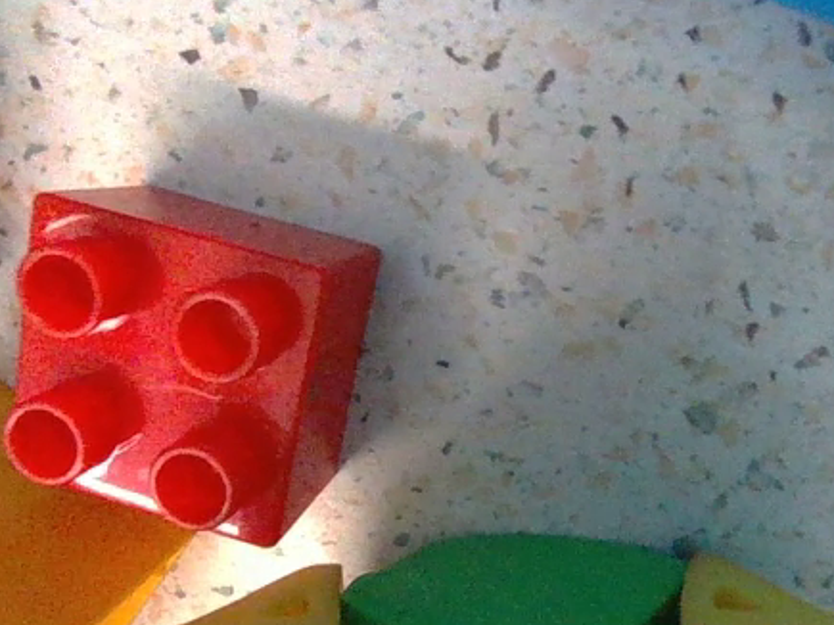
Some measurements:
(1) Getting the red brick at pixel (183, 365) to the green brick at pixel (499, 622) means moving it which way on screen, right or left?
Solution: right
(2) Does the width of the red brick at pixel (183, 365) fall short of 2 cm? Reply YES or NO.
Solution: NO
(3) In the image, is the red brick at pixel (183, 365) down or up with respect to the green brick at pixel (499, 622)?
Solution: up
